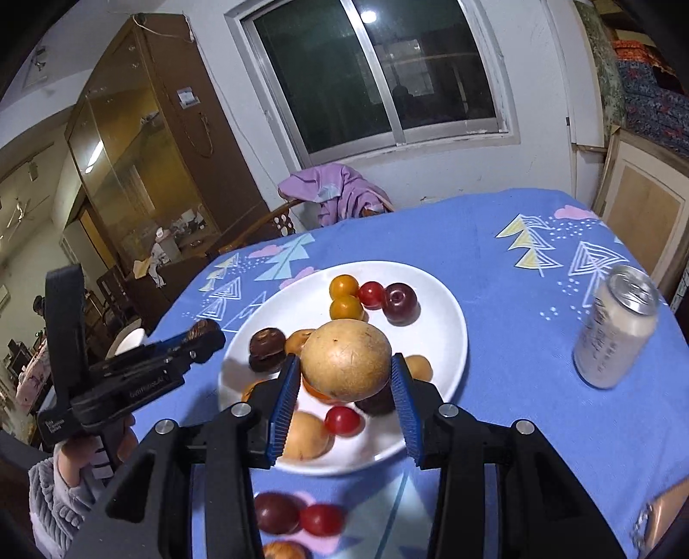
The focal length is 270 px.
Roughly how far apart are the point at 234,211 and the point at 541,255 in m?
1.29

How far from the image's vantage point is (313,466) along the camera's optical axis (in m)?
0.16

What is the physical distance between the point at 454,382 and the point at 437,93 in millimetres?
1336

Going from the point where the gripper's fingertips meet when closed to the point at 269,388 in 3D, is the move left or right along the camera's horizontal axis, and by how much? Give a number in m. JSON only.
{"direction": "left", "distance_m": 0.029}

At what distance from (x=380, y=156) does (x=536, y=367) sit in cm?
122.8

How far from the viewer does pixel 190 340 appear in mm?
183

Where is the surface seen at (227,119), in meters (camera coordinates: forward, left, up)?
(1.101, 0.641, 0.942)

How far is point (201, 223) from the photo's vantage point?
1.40m

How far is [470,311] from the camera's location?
262 mm

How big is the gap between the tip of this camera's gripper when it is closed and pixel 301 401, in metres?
0.14

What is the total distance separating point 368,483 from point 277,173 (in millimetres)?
1446

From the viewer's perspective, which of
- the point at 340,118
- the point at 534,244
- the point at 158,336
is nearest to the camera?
the point at 534,244

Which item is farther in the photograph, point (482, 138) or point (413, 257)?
point (482, 138)

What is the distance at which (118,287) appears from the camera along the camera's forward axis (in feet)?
4.48

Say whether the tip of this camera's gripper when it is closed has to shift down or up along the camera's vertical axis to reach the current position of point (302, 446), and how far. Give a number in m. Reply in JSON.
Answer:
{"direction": "down", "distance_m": 0.077}

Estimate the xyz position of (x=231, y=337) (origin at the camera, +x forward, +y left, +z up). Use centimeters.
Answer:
(37.0, 17.2, -6.6)

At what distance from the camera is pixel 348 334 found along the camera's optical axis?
11.9 centimetres

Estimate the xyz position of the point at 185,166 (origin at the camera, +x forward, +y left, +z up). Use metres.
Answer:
(0.901, 0.697, 0.553)

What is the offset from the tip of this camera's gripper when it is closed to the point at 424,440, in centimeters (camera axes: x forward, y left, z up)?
(-6.3, -2.2, -0.6)

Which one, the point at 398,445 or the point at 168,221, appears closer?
the point at 398,445

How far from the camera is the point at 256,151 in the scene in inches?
48.37

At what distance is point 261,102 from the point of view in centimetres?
104.4

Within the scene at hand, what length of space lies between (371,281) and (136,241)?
194.9 cm

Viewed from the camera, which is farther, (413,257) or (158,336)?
(158,336)

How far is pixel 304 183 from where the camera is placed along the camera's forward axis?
3.421ft

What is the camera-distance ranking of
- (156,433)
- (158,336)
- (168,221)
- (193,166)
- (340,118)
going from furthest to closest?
(168,221) > (340,118) > (193,166) > (158,336) > (156,433)

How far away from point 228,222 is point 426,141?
1.04 meters
